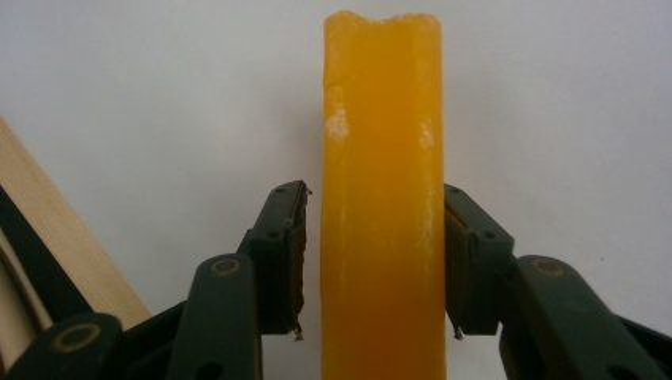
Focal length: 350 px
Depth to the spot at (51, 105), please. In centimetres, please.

15.4 centimetres

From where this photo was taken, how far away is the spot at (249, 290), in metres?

0.062 metres

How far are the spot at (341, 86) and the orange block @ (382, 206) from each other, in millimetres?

28 millimetres

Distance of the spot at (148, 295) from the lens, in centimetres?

14.8 centimetres

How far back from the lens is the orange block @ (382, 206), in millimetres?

76 millimetres

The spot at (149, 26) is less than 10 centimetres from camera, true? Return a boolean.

false

